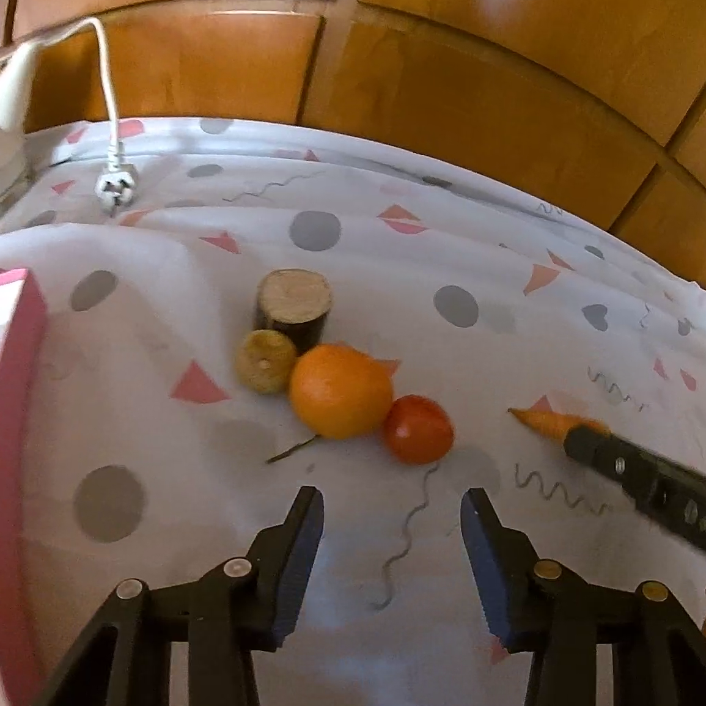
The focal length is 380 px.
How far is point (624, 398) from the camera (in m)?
0.244
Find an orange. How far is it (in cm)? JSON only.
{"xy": [340, 391], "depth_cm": 13.7}
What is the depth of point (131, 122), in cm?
20.8
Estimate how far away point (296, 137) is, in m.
0.269
